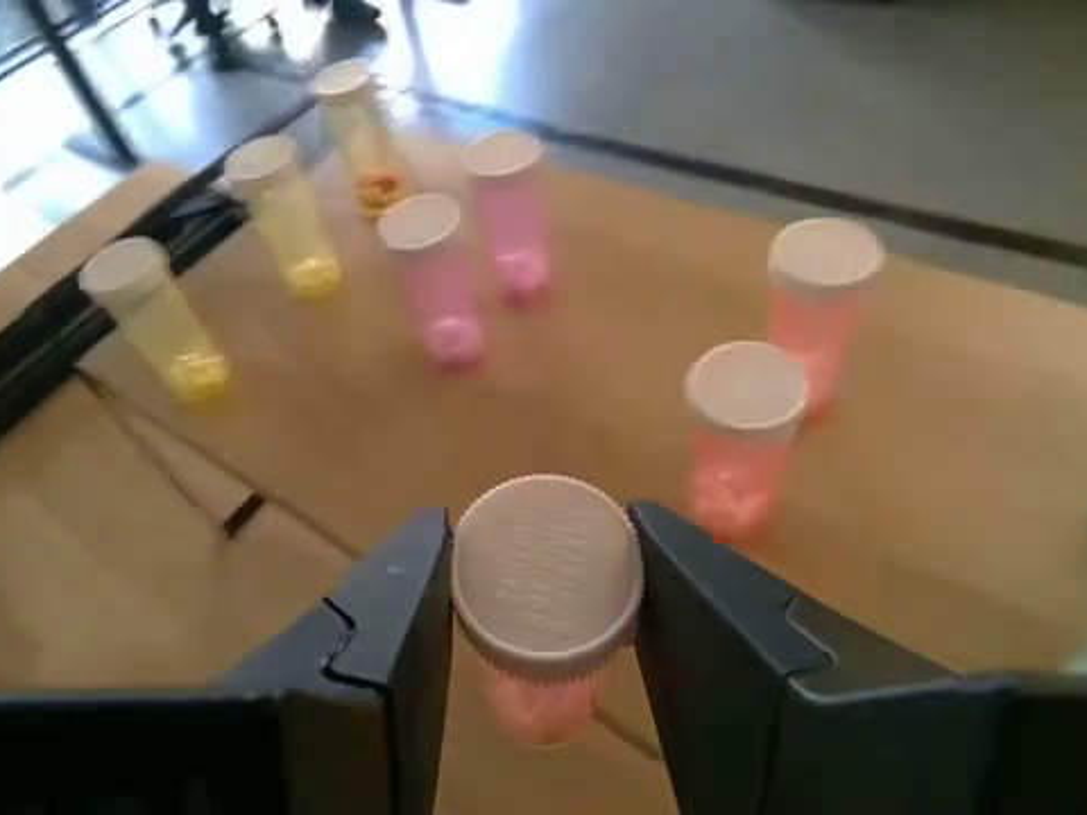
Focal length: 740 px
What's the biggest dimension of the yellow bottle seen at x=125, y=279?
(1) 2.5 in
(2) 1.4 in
(1) 2.5 in
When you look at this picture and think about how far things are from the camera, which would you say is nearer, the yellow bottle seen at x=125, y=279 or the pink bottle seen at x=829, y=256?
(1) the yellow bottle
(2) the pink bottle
(2) the pink bottle
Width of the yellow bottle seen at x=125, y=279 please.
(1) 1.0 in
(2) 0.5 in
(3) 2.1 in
(1) 1.0 in
